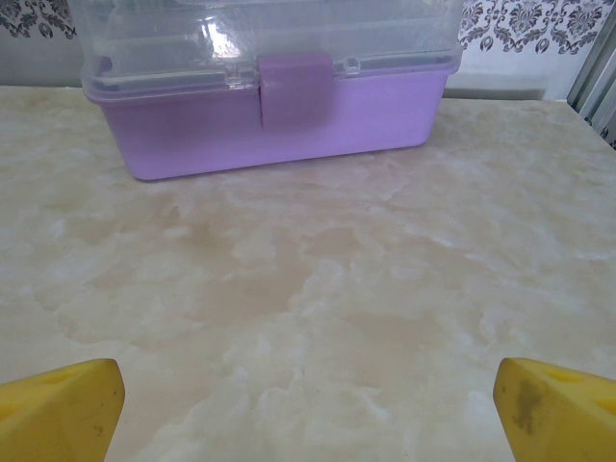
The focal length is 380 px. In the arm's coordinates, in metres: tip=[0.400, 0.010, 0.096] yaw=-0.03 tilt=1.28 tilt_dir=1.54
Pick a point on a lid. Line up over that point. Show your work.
Lid: at (146, 47)
Where the gripper would land: below the image
Offset right in the image ~ -0.098 m
Offset up in the image ~ 0.199 m
Image right, in the arm's axes = (cos(yaw), sin(yaw)) = (cos(-0.03), sin(-0.03)) = (1.000, -0.030)
Image up, in the arm's axes = (-sin(yaw), cos(yaw)) = (0.030, 1.000)
Move = offset right * image right + offset up * image up = -0.098 * (1.000, -0.030) + 0.199 * (0.030, 1.000) = (-0.092, 0.202) m
New position = tip + move = (0.400, 0.010) + (-0.092, 0.202) = (0.308, 0.212) m
Length of the move = sqrt((-0.092)**2 + 0.202**2) = 0.222 m
Lined up before the move (within 0.02 m)? 0.222 >= 0.02, so no
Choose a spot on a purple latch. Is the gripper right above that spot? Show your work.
Purple latch: at (295, 81)
Where the gripper would land: below the image
Offset right in the image ~ -0.008 m
Offset up in the image ~ 0.203 m
Image right, in the arm's axes = (cos(yaw), sin(yaw)) = (cos(-0.03), sin(-0.03)) = (1.000, -0.030)
Image up, in the arm's axes = (-sin(yaw), cos(yaw)) = (0.030, 1.000)
Move = offset right * image right + offset up * image up = -0.008 * (1.000, -0.030) + 0.203 * (0.030, 1.000) = (-0.002, 0.203) m
New position = tip + move = (0.400, 0.010) + (-0.002, 0.203) = (0.398, 0.213) m
Length of the move = sqrt((-0.002)**2 + 0.203**2) = 0.203 m
Lined up (within 0.02 m)? 0.203 >= 0.02, so no
